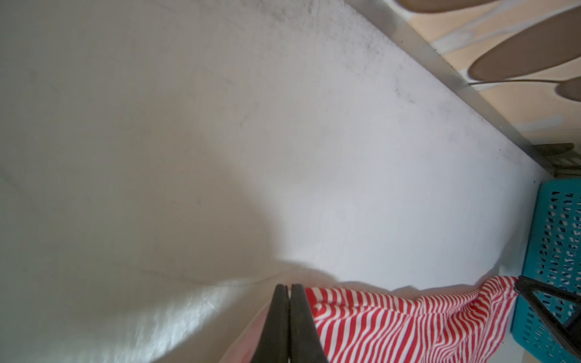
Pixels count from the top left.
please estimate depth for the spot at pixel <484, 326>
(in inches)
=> approx. 10.2 inches
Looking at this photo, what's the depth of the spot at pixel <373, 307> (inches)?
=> approx. 5.7 inches
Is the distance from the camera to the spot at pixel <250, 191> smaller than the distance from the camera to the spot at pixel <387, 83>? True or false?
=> true
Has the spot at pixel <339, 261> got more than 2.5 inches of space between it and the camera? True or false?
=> true
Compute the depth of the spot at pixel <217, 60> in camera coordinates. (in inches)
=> approx. 3.4 inches
